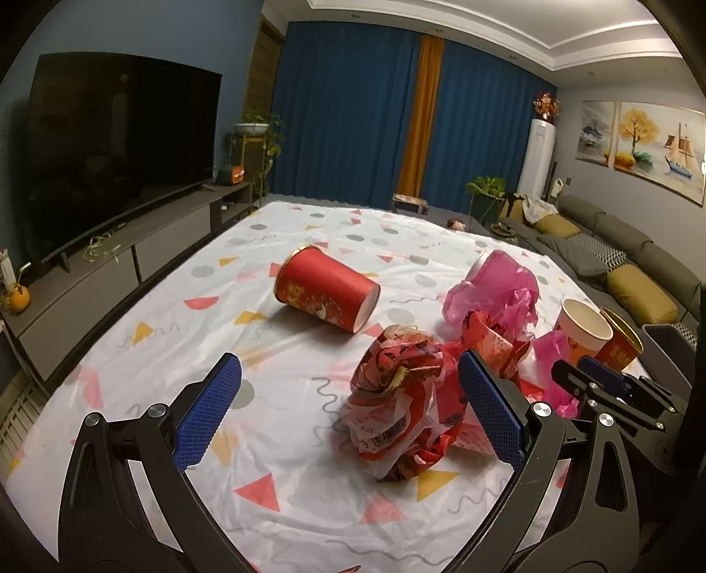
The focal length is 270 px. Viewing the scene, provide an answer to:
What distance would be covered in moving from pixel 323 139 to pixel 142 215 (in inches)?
94.16

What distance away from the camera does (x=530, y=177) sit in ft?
8.600

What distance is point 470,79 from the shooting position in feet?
7.759

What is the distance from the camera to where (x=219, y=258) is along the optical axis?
0.353 metres

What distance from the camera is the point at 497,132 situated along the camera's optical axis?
2.638 metres

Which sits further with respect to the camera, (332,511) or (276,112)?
(276,112)

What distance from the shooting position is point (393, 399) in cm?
13.4

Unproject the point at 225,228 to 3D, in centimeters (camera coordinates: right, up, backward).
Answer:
(-91.2, 38.7, -180.1)

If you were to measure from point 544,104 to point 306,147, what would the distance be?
10.303 ft

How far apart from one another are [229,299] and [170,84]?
1556 millimetres

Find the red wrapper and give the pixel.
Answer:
(401, 396)

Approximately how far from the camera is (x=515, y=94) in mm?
2337

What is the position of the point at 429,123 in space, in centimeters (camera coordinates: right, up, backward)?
(94.9, 188.9, -273.3)

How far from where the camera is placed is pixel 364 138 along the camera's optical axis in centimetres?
289.3

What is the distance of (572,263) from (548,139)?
2.015m

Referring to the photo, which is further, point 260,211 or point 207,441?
point 260,211

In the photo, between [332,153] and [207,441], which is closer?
[207,441]

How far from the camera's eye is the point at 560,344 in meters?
0.172
